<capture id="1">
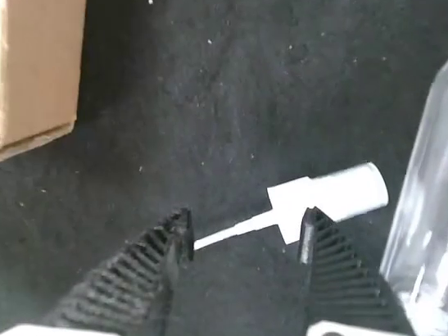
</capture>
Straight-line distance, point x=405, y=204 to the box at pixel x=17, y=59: 5.9 inches.
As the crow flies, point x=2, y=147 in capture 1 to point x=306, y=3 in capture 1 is 4.5 inches.
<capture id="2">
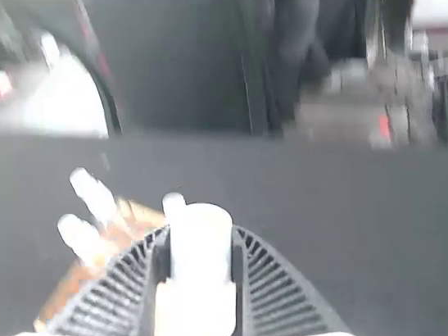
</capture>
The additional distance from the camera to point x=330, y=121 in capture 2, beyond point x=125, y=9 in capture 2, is 30.4 inches.
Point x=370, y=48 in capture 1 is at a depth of 5.4 inches.
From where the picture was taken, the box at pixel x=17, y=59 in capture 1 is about 4.4 inches away.
